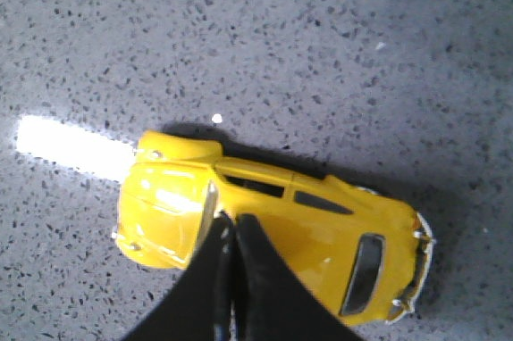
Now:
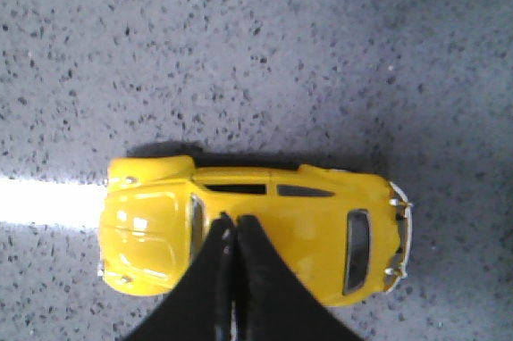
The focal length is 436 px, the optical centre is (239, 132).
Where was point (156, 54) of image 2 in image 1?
[474, 75]
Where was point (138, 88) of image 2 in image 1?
[444, 108]
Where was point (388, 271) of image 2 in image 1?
moved
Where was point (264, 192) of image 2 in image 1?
moved
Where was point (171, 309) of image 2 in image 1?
on the gripper
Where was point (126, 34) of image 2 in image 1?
[445, 49]
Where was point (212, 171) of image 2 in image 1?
moved
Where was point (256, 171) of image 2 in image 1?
moved
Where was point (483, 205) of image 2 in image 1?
out of view
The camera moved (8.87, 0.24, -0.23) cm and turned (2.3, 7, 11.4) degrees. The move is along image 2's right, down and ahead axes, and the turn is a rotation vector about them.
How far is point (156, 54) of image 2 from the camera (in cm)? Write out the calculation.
Same point in image 1: (474, 75)
Lens distortion: small
Corrected for the turn = (474, 75) rotated by (-2.3, -7, -11.4) degrees = (395, 58)
Disparity in x = 395 - 156 = 239 px
Pixels from centre = 395 - 239 = 156 px
Depth = (focal length · move right - pixels from centre · move ahead) / disparity = (436 · 8.87 - 156 · (-0.23)) / 239 = (3867.32 - (-35.88)) / 239 = 3903.2 / 239 = 16.3 cm
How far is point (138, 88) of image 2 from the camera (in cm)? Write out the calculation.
Same point in image 1: (444, 108)
Lens distortion: small
Corrected for the turn = (444, 108) rotated by (-2.3, -7, -11.4) degrees = (376, 93)
Disparity in x = 376 - 138 = 238 px
Pixels from centre = 376 - 239 = 137 px
Depth = (focal length · move right - pixels from centre · move ahead) / disparity = (436 · 8.87 - 137 · (-0.23)) / 238 = (3867.32 - (-31.51)) / 238 = 3898.83 / 238 = 16.4 cm
